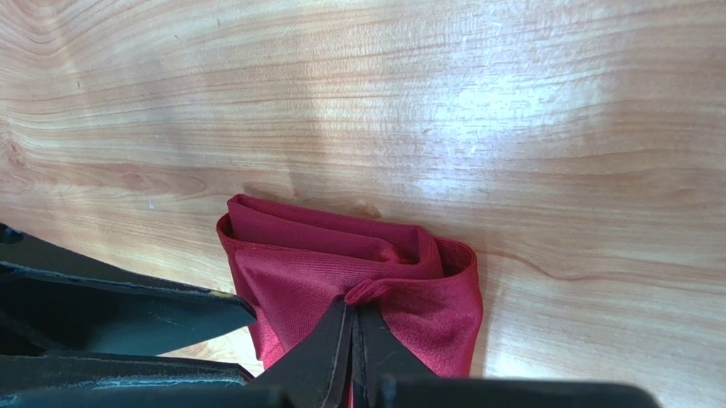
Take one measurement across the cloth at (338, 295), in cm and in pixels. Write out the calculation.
True size ≈ 8.6 cm
Endpoints: (233, 277), (481, 321)
Apparent size = √((481 − 233)² + (321 − 277)²) = 252 px
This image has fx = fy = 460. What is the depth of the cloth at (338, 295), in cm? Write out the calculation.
Depth = focal length × true size ÷ apparent size = 460 × 8.6 ÷ 252 = 15.7 cm
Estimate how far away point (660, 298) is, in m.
0.110
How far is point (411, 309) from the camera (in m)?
0.135
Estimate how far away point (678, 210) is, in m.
0.099
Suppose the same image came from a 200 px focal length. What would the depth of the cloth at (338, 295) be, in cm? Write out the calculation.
Depth = focal length × true size ÷ apparent size = 200 × 8.6 ÷ 252 = 6.8 cm
